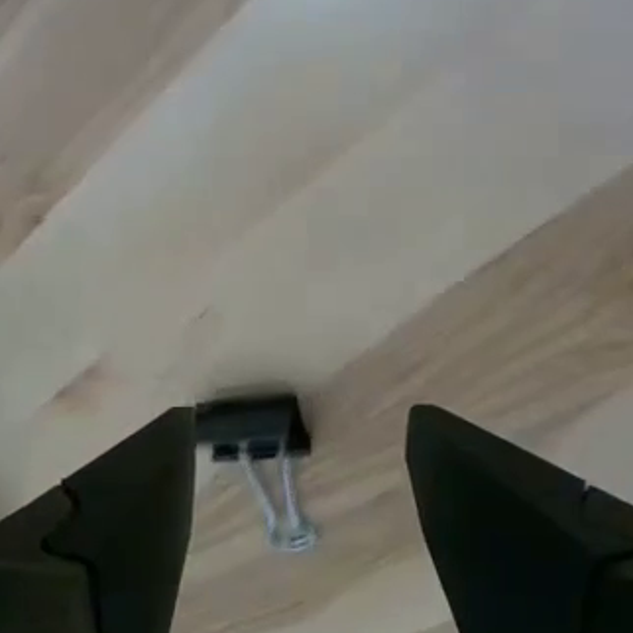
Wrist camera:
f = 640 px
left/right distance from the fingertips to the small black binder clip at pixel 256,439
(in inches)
left 0.3
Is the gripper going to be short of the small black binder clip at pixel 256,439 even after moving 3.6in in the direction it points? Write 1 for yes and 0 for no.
0
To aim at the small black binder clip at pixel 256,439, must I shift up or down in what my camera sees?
down
